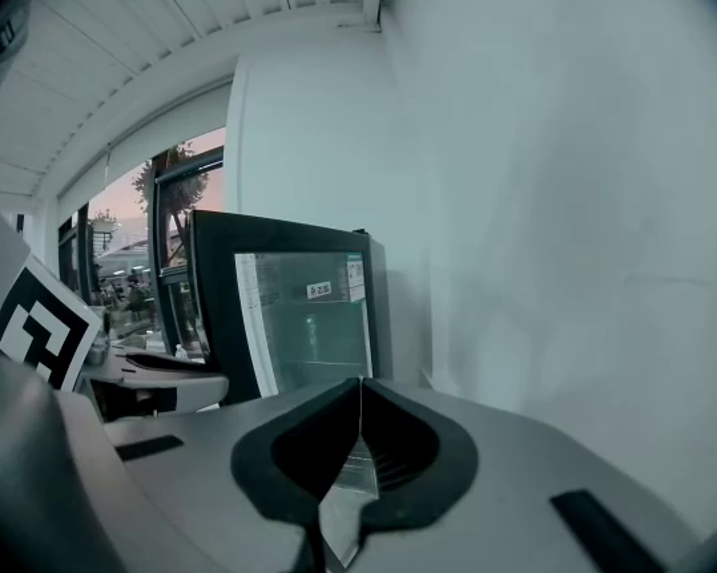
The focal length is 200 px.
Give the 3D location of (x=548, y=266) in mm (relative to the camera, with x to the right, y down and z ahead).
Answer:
(403, -42, 326)

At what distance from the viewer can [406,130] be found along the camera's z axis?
831 millimetres

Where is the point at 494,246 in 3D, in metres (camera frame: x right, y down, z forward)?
(0.390, -0.115, 0.504)

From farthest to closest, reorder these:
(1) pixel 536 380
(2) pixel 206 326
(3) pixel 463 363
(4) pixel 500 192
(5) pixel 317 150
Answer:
(5) pixel 317 150, (3) pixel 463 363, (4) pixel 500 192, (1) pixel 536 380, (2) pixel 206 326

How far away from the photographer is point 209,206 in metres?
1.21

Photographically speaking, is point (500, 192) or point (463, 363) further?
point (463, 363)

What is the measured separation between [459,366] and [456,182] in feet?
2.42

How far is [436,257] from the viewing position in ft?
2.67

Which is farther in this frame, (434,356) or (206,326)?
(434,356)

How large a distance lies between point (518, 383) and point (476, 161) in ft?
2.17

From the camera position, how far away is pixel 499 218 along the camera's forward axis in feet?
1.52

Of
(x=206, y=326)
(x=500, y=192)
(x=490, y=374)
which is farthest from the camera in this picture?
(x=490, y=374)

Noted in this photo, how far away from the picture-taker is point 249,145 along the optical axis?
2.897 ft

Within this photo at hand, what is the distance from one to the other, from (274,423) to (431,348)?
0.89m

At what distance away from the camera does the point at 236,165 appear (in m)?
0.89

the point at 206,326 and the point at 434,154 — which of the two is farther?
the point at 434,154

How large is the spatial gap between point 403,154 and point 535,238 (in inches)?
29.41

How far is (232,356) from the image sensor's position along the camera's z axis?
170 millimetres

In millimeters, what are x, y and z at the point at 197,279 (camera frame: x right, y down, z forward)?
(-140, -5, 148)

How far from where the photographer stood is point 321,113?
0.84 metres

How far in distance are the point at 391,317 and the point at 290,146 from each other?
1.00m

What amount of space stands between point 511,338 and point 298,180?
3.501 ft

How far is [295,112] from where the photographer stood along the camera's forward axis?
85.0 cm
